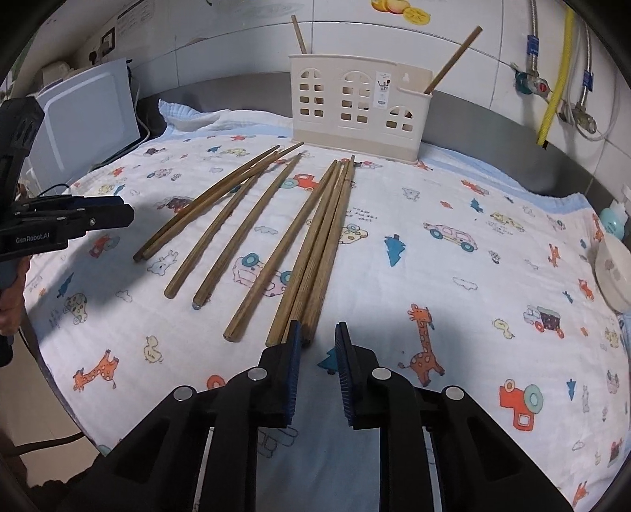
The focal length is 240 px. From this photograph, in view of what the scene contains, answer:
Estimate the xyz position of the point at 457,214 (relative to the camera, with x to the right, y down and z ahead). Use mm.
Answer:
(152, -58, 223)

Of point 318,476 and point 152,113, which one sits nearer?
point 318,476

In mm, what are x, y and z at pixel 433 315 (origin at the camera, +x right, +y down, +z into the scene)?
(77, 31, 143)

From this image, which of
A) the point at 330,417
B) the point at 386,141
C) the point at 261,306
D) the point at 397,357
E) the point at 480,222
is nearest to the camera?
the point at 330,417

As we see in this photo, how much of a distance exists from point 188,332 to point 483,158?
0.50m

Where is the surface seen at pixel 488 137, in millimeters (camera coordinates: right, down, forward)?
(307, -231, 301)

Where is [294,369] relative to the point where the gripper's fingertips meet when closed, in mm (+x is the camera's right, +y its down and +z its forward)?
(-9, 3, -41)

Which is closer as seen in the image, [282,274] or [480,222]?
[282,274]

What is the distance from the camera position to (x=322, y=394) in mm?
111

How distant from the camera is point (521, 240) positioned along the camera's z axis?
203 millimetres

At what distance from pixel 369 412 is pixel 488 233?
231 mm

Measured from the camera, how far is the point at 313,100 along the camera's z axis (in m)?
0.28

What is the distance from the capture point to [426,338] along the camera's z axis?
0.434ft

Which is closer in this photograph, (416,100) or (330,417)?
(330,417)

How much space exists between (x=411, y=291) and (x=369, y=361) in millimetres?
83

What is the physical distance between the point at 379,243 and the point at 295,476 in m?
0.17

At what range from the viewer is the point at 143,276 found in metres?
0.16

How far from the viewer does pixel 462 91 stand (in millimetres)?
277

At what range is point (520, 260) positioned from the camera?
0.591 feet

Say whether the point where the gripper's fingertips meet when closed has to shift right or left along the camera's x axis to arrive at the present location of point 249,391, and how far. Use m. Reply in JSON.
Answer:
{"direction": "left", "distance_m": 0.022}

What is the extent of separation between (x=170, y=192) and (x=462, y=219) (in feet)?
1.08

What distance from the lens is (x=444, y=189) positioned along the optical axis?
0.849 ft

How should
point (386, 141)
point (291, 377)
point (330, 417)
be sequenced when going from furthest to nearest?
point (386, 141) > point (330, 417) > point (291, 377)

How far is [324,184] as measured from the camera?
24.3 centimetres

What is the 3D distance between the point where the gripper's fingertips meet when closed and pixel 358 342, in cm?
2.5

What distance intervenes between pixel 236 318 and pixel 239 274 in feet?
0.12

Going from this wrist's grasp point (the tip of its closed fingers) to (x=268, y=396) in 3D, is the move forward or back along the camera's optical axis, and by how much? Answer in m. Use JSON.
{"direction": "back", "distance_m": 0.059}
